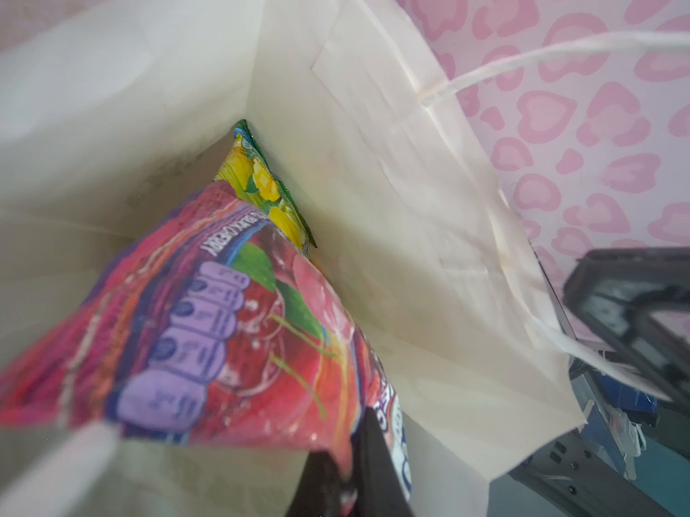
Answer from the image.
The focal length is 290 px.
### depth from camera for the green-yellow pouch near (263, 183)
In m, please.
Close to 0.189 m.

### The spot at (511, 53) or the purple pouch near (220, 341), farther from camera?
The spot at (511, 53) is the farther one.

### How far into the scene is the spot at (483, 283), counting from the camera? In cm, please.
About 13.9 cm.

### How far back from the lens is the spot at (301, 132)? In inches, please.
The camera is 6.6 in from the spot at (301, 132).

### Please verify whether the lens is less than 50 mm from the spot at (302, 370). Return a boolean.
False

